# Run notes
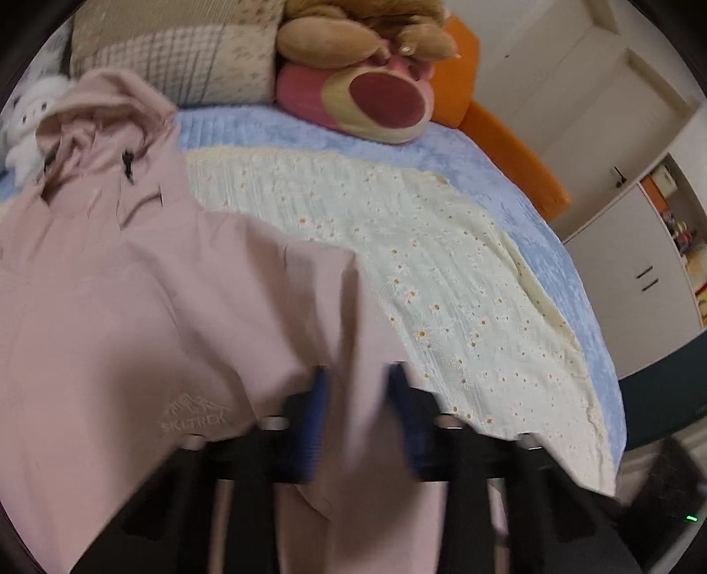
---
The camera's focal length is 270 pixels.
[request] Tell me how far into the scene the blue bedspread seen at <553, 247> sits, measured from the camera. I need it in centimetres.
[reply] It's roughly 51.5 centimetres from the lens.
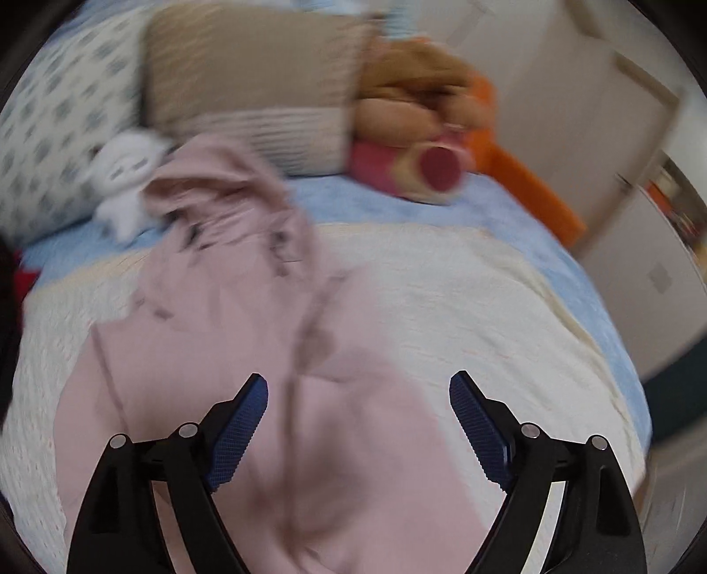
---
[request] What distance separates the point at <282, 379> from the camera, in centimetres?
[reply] 22.7 centimetres or so.
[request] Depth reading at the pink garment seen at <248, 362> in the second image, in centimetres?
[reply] About 22.4 centimetres.
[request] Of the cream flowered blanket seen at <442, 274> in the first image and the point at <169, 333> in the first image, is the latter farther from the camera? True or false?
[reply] false
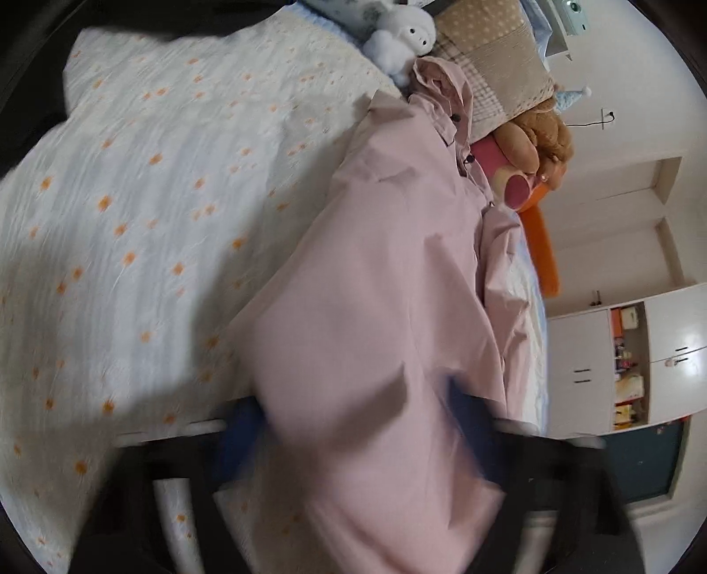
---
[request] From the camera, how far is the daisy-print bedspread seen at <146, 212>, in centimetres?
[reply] 9.8 centimetres, roughly.
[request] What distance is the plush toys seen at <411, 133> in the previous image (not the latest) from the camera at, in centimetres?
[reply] Looks like 44.4 centimetres.
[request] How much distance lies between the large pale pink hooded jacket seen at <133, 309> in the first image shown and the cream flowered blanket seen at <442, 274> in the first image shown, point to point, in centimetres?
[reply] It's about 29.0 centimetres.
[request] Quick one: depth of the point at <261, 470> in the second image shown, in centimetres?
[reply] The depth is 17.7 centimetres.
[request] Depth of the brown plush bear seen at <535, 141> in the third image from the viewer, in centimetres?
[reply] About 54.9 centimetres.
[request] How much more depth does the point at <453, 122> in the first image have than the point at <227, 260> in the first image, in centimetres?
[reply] The gap is 51.4 centimetres.
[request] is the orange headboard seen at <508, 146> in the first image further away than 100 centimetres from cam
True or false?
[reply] false
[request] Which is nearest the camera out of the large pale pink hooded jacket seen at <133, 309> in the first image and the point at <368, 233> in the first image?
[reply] The large pale pink hooded jacket seen at <133, 309> in the first image is closest.
